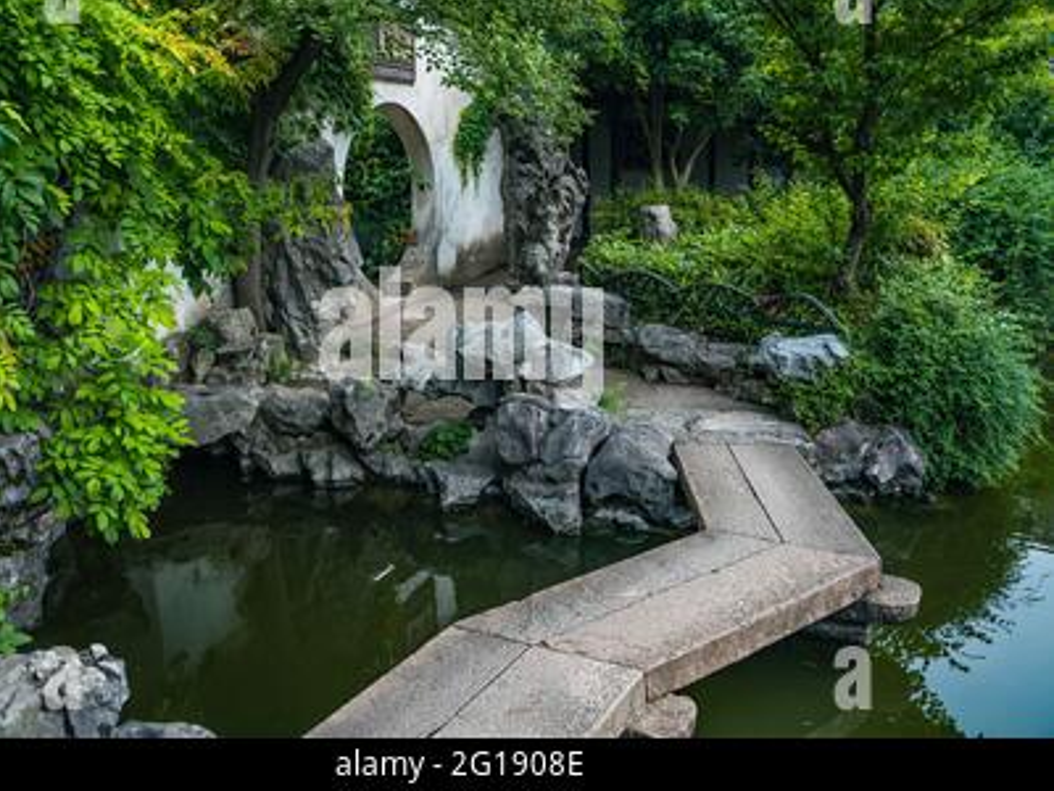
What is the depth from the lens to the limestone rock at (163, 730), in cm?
349.2
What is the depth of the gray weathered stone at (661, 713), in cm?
419.5
